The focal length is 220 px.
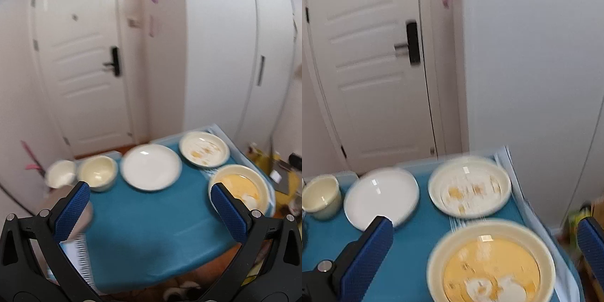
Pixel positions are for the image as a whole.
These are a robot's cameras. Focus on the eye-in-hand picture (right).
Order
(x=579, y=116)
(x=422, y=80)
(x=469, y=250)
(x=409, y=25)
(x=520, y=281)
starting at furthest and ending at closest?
(x=422, y=80)
(x=409, y=25)
(x=579, y=116)
(x=469, y=250)
(x=520, y=281)

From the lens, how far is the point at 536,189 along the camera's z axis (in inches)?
35.68

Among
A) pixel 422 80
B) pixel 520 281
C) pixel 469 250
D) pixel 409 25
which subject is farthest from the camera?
pixel 422 80

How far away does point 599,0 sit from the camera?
1.431ft

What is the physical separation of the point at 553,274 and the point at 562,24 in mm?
639

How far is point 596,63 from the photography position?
1.875ft

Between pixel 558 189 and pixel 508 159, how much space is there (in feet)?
1.774

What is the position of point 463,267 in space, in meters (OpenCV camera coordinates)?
(0.014, 0.218, 0.366)

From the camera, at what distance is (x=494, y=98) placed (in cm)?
63.5

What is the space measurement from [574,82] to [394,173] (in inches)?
24.83

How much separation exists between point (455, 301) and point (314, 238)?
0.377 metres

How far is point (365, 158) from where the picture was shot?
5.626 ft

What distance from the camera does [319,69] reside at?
1.250m

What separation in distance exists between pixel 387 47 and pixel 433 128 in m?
0.681

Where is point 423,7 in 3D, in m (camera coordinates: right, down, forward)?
(-0.204, -0.862, 1.099)

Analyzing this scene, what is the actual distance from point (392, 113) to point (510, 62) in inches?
43.80

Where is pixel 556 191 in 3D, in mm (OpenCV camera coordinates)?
(482, 189, 930)

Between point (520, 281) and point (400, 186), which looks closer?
point (520, 281)

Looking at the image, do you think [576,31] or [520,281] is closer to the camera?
[520,281]

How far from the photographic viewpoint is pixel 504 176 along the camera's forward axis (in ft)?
1.749

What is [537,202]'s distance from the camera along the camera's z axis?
3.155 feet

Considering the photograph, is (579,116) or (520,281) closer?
(520,281)

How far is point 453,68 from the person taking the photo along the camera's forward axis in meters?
1.347
